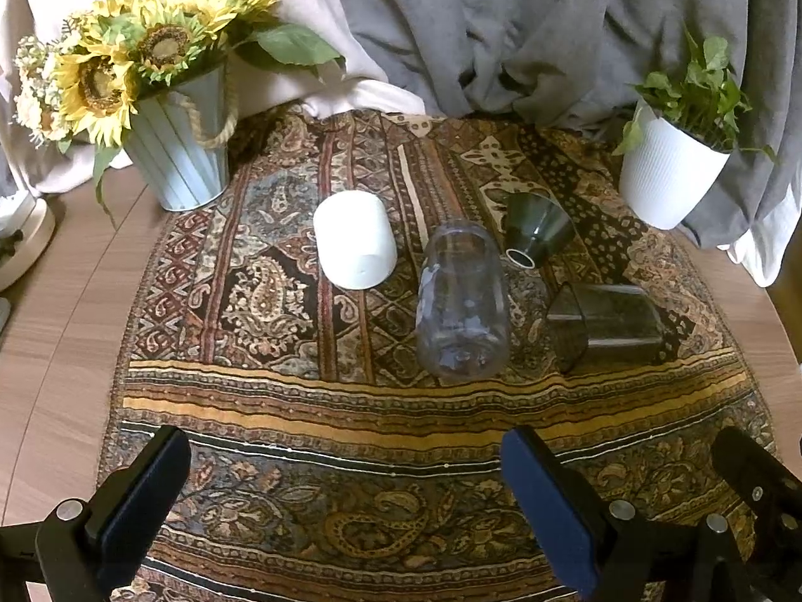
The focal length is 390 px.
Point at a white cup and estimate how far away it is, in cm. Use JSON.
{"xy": [354, 246], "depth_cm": 30.6}
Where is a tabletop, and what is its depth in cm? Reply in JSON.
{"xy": [52, 332], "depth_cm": 34.0}
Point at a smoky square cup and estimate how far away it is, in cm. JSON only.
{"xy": [603, 325], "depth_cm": 25.1}
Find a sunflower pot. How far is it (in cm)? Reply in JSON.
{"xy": [177, 160], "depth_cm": 37.0}
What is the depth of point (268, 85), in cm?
43.9
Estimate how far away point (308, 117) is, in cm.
50.0
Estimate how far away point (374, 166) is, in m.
0.463
